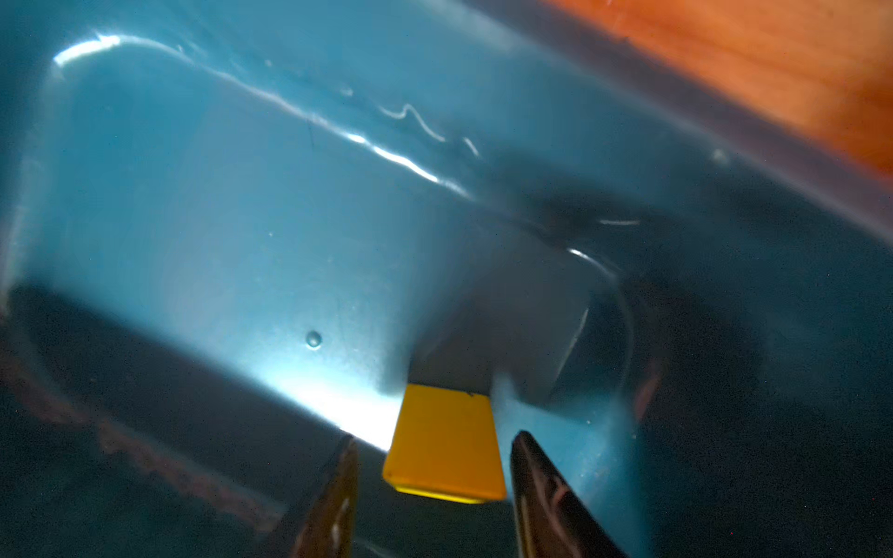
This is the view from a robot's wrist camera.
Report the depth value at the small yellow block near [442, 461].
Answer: 9 cm.
